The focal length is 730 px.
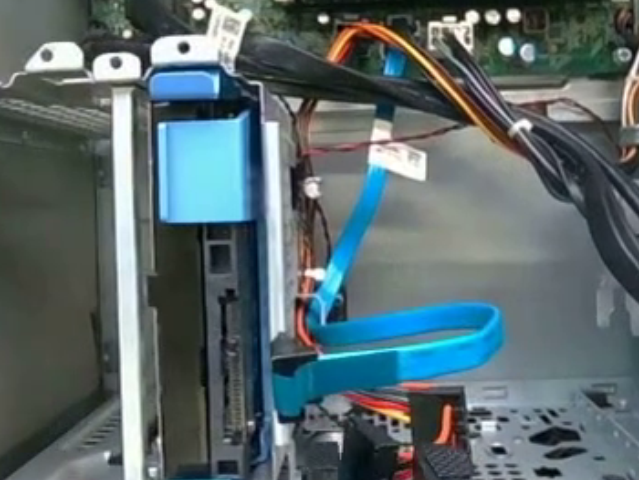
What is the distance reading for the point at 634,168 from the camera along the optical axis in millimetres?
293

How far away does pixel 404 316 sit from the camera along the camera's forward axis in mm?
223

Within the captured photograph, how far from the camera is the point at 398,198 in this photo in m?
0.341

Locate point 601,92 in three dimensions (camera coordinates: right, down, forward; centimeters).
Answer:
(12.8, -6.7, 32.3)

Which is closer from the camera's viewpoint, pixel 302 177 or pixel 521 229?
pixel 302 177

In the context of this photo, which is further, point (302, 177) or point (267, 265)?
point (302, 177)

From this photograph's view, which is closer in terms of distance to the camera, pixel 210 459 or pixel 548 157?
pixel 210 459

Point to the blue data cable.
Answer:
[384,344]

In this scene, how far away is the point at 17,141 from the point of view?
0.261 m

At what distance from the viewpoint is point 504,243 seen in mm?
339

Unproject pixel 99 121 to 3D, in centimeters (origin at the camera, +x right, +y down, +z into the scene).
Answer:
(-8.6, -4.7, 28.3)

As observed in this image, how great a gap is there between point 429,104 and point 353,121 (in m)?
0.067

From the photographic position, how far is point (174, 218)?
18.6 centimetres

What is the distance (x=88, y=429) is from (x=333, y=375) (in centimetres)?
15.1

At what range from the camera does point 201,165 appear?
0.607 ft

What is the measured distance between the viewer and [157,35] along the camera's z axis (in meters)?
0.269

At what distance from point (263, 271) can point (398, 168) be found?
9.8 cm

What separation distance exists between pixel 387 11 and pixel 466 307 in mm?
159
